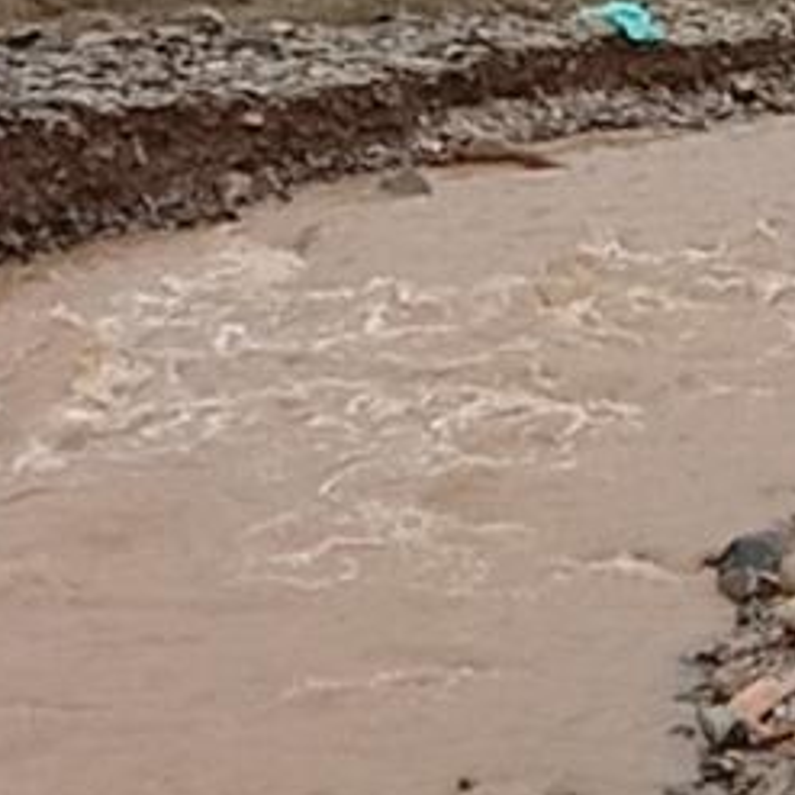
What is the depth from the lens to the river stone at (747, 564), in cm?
724.2
